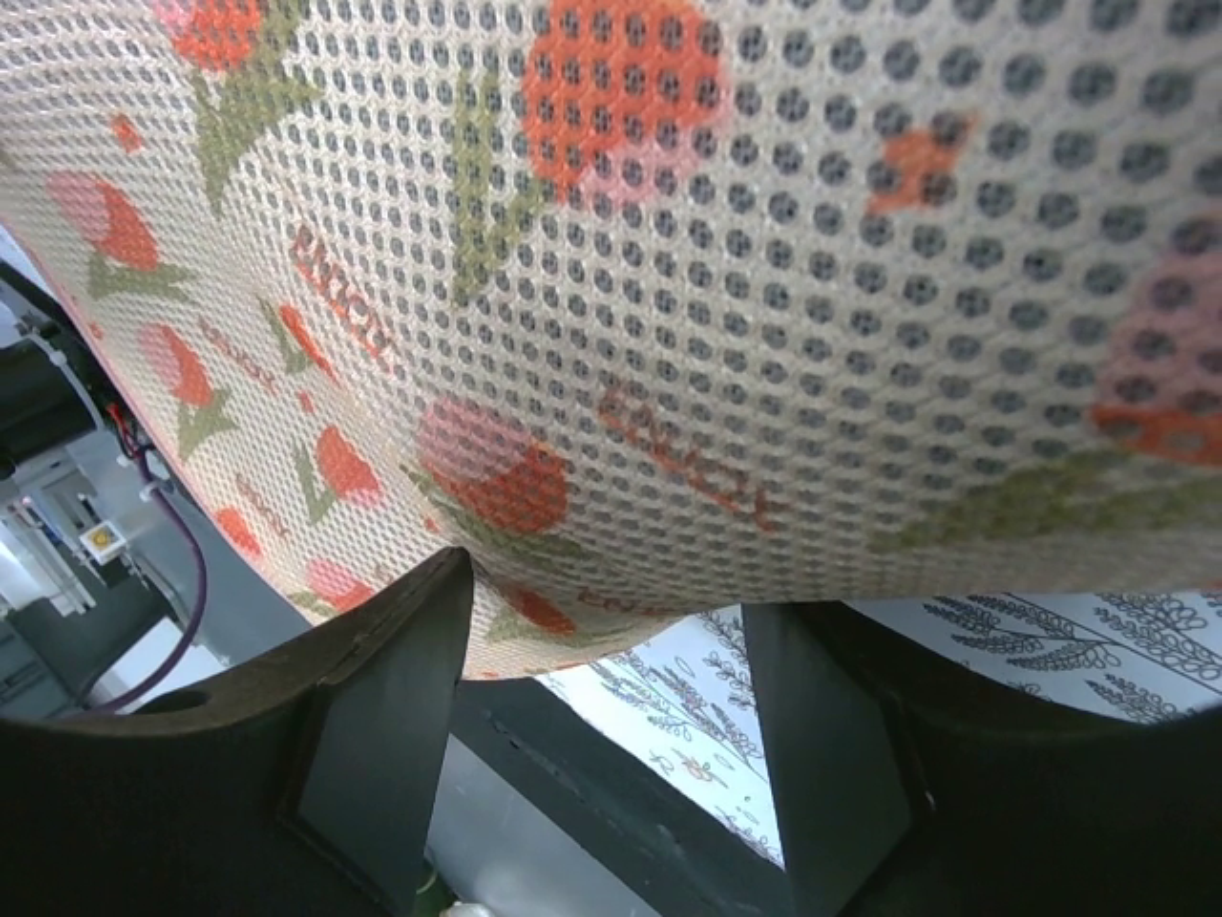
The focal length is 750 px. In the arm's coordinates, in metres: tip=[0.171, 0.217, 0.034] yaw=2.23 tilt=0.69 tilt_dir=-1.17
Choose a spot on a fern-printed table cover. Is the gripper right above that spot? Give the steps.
Fern-printed table cover: at (1127, 658)
Where the gripper would land: (604, 563)
Error right in the image: about 0.084 m
Error up in the image: about 0.016 m, after correcting for the viewing angle (in raw pixels, the point is below the landing spot)
Image right, in the arm's axes = (cos(yaw), sin(yaw)) = (cos(2.23), sin(2.23)) = (-0.612, 0.790)
Image up, in the arm's axes = (-sin(yaw), cos(yaw)) = (-0.790, -0.612)
Move = error right * image right + error up * image up = 0.084 * (-0.612, 0.790) + 0.016 * (-0.790, -0.612) = (-0.064, 0.057) m
Target = tip + move = (0.171, 0.217) + (-0.064, 0.057) = (0.107, 0.274) m
Distance to move = sqrt((-0.064)^2 + 0.057^2) = 0.086 m
Lined up (within 0.02 m)? 0.086 >= 0.02, so no
